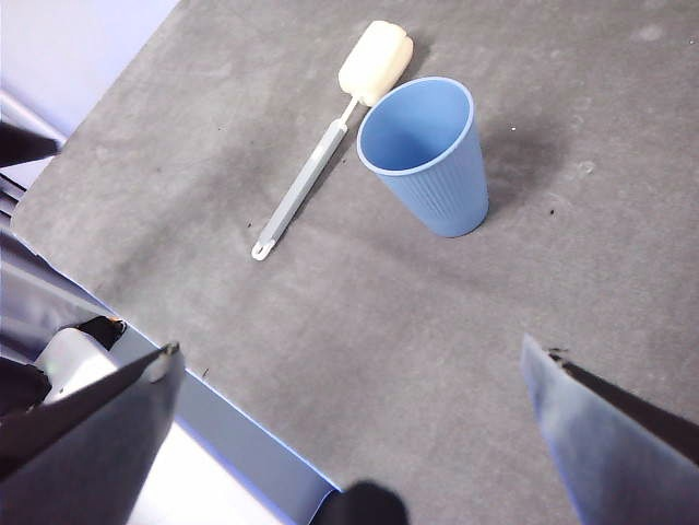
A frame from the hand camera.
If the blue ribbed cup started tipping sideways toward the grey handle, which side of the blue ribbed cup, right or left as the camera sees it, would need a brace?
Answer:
left
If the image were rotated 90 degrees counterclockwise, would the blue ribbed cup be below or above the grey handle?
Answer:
above
